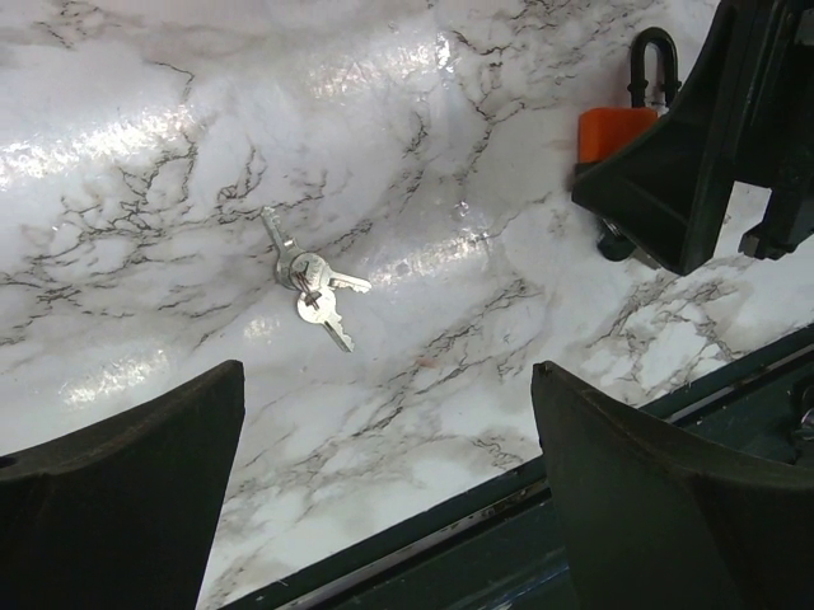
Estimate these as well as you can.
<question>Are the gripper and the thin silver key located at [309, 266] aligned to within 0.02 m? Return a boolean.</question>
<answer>false</answer>
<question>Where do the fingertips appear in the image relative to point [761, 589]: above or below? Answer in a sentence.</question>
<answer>The fingertips appear above point [761, 589] in the image.</answer>
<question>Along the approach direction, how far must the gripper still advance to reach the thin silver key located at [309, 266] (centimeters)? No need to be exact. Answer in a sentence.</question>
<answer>For the fingertips to be even with the thin silver key located at [309, 266], the arm must advance 8 cm.</answer>
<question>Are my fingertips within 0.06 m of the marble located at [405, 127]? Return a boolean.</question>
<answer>false</answer>
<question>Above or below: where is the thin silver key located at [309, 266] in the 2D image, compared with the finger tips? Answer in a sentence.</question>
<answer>In the 2D image, the thin silver key located at [309, 266] is above the finger tips.</answer>
